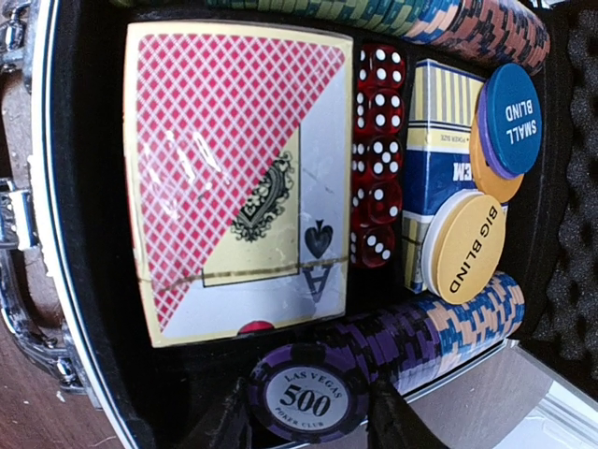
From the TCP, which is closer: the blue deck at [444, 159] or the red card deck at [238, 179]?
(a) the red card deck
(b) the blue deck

a

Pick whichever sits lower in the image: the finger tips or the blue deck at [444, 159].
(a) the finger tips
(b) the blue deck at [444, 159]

a

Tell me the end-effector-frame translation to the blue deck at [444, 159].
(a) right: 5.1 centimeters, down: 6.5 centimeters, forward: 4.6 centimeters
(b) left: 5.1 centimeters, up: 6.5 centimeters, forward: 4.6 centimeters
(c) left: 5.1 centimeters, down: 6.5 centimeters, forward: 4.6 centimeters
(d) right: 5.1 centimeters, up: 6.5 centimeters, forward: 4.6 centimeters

d

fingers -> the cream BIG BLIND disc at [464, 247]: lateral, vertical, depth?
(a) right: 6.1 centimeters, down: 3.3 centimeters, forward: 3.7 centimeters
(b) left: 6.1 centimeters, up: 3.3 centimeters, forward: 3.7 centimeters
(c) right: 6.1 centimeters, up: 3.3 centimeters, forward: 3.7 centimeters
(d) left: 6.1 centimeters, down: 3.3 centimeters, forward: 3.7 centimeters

c

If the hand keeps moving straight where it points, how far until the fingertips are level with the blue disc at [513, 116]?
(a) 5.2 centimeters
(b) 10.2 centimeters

a

